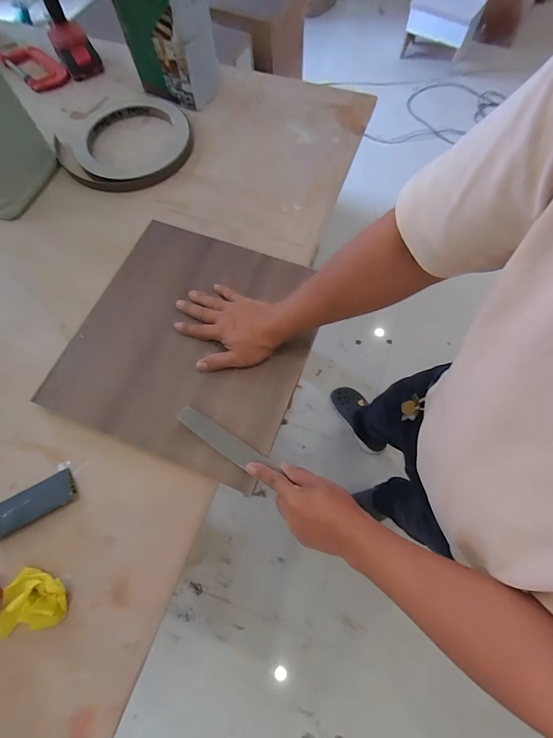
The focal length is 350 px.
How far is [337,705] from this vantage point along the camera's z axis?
999 millimetres

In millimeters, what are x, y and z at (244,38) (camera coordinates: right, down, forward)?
(-88, -896, 956)

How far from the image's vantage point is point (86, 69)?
2.649ft

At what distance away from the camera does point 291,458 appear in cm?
123.1

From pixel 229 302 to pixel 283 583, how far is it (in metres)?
0.96

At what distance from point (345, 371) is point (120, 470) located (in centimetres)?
98.7

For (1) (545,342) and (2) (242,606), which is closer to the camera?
(1) (545,342)

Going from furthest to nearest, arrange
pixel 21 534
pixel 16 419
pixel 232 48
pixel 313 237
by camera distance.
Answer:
pixel 232 48 → pixel 313 237 → pixel 16 419 → pixel 21 534

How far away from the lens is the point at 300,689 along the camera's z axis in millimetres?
1008

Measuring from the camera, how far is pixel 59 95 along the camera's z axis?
0.81 meters

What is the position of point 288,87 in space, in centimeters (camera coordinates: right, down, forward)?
(2.4, -57.8, 72.3)

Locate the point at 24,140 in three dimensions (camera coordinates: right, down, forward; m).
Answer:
(-0.465, -0.422, 0.651)

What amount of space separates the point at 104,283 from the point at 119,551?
438 mm

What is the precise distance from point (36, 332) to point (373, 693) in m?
1.26

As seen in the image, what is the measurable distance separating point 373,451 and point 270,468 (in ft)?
2.83

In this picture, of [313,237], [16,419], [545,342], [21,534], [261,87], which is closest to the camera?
[545,342]

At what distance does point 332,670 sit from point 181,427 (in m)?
0.99

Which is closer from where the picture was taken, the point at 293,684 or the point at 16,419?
the point at 16,419

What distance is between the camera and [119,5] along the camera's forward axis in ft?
2.15

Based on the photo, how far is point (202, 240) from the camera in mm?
610

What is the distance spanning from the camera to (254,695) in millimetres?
1010

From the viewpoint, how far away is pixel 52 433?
515mm
